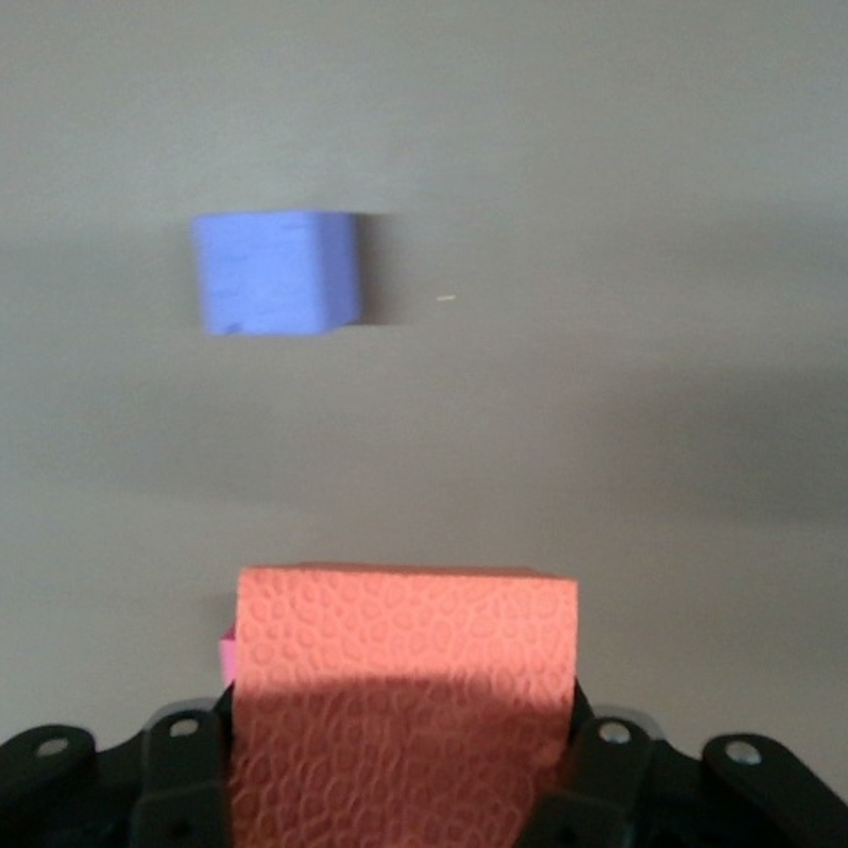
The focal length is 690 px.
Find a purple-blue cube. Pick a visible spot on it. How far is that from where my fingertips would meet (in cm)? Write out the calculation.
Where the fingertips would meet: at (413, 690), depth ≈ 16.4 cm
Purple-blue cube: at (280, 274), depth ≈ 33.2 cm
Forward = object depth − fingertip depth = 33.2 − 16.4 = 16.8 cm
Right of the fingertips ≈ -7.5 cm
Down from the fingertips ≈ -13.8 cm
Straight-line distance = √(forward² + right² + down²) = √(16.8² + (-7.5)² + (-13.8)²) = 23.0 cm
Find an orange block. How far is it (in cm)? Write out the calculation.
Pixel: (405, 693)
Edge pixels: (234, 705), (571, 705)
Span in pixels = 571 − 234 = 337 px
True span ≈ 6.0 cm
Distance = focal length × true span / span in pixels = 690 × 6.0 / 337 = 12.3 cm
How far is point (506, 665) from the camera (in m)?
0.115
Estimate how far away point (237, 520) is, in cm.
44.7
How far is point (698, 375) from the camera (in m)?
0.370
